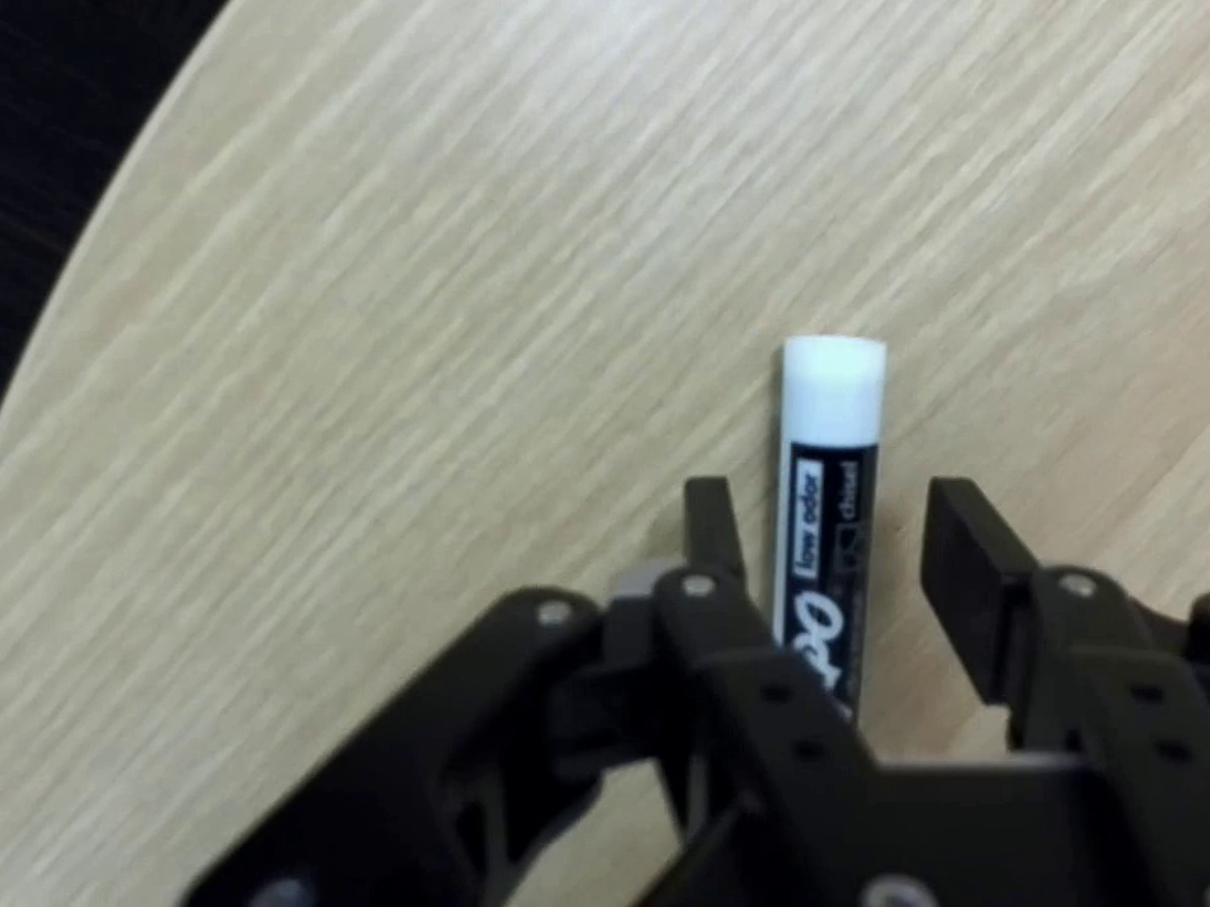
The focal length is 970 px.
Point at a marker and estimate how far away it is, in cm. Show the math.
Location: (833, 364)
Edge pixels: (778, 523), (871, 527)
Size in pixels = √((871 - 778)² + (527 - 523)²) = 93 px
Real size ≈ 1.7 cm
Distance from the camera = focal length · real size / size in pixels = 970 · 1.7 / 93 = 17.7 cm
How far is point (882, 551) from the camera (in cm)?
19.2
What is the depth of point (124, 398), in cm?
17.5
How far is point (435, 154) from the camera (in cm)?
17.2
